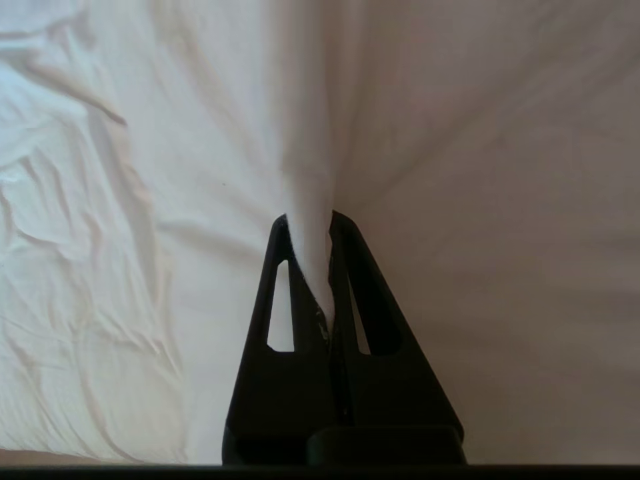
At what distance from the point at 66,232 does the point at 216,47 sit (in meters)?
0.308

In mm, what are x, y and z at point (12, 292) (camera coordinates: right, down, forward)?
(-449, 76, 584)

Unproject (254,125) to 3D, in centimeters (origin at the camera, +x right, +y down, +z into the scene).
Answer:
(-6.2, -10.7, 39.7)

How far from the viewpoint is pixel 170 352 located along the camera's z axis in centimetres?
45.7

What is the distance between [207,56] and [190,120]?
6.4cm

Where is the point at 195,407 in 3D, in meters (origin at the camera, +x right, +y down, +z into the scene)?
(-0.136, 0.182, 0.453)

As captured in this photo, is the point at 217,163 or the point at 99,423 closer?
the point at 217,163

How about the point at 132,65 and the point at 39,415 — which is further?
the point at 39,415

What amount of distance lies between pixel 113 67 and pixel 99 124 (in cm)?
6.6

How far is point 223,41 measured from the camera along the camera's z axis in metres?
0.405

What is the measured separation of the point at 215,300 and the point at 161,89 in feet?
0.748

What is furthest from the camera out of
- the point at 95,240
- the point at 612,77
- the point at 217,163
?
the point at 95,240

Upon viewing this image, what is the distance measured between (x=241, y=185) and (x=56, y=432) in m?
0.474

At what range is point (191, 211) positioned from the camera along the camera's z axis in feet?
1.413

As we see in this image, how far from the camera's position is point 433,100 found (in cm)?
21.8

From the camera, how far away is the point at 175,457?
48.3 cm

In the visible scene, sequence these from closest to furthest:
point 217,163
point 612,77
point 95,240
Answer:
point 612,77 → point 217,163 → point 95,240

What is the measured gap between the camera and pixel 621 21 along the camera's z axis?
256 mm

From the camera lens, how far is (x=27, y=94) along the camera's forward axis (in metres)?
0.538

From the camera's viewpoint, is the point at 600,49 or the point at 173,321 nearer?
the point at 600,49

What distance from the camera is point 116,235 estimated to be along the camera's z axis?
0.479 meters

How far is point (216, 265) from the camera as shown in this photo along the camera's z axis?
422 mm

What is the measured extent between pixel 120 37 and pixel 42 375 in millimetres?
462
